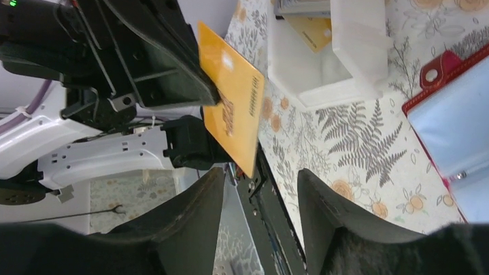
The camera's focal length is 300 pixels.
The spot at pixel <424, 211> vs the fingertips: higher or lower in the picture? lower
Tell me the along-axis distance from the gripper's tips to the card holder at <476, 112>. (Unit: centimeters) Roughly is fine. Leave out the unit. 7
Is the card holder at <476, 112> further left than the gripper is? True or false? false
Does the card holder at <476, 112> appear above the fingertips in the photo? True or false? true
